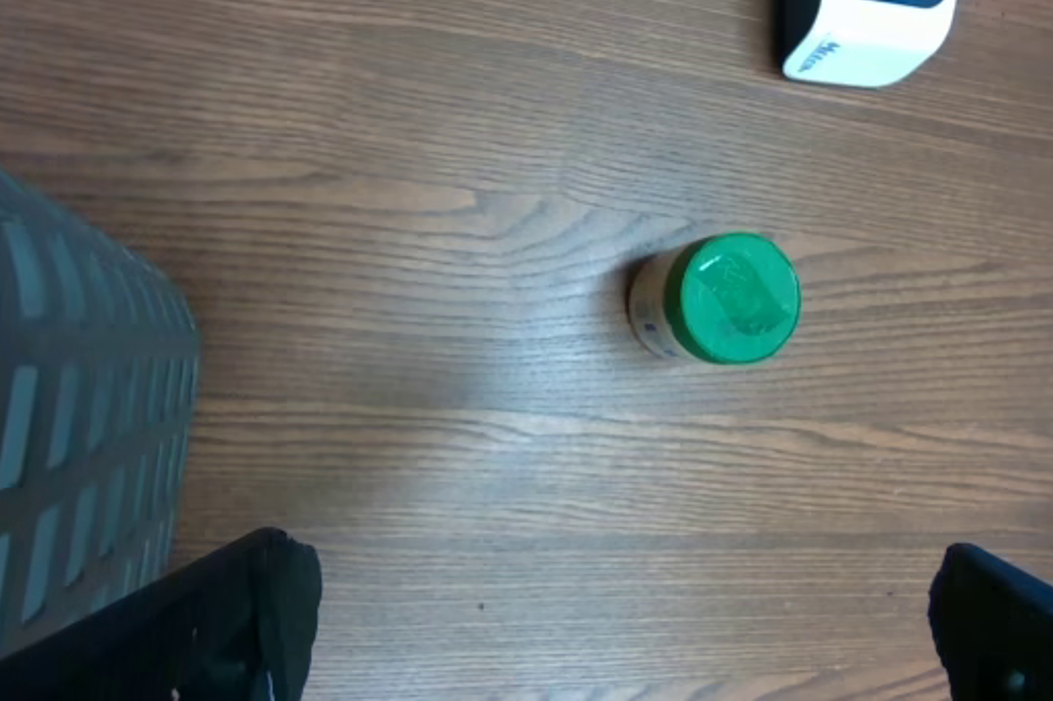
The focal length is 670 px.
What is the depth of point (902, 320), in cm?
45.2
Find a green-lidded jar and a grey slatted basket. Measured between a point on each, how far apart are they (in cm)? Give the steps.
Green-lidded jar: pixel (718, 290), depth ≈ 32.1 cm
Grey slatted basket: pixel (78, 339), depth ≈ 17.5 cm
Difference across the image ≈ 19.3 cm
Depth difference = 32.1 − 17.5 = 14.6 cm
Distance = √(difference across the image² + depth difference²) = √(19.3² + 14.6²) = 24.2 cm
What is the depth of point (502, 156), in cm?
37.9
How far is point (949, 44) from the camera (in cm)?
46.5
